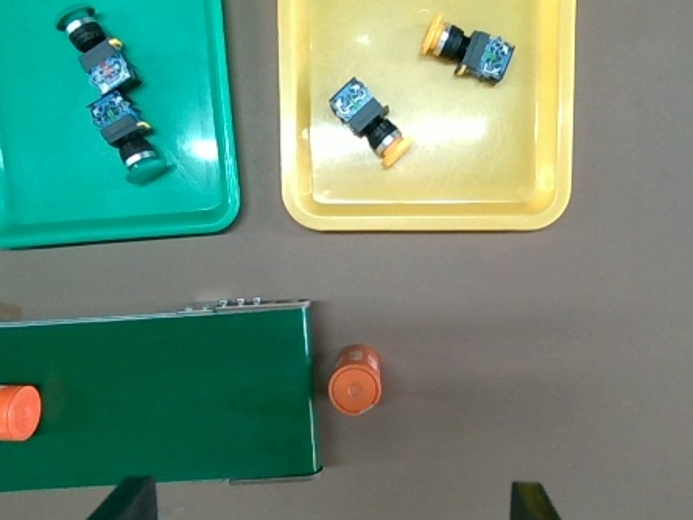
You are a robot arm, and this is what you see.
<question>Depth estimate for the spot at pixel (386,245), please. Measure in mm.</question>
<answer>About 582 mm</answer>
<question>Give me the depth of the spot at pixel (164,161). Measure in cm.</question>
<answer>About 58 cm</answer>
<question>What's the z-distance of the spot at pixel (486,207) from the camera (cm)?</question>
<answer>About 57 cm</answer>
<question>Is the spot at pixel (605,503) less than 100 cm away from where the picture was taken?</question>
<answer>Yes</answer>
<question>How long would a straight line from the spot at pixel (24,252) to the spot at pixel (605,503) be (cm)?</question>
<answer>About 63 cm</answer>
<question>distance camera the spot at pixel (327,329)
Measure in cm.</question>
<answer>About 59 cm</answer>
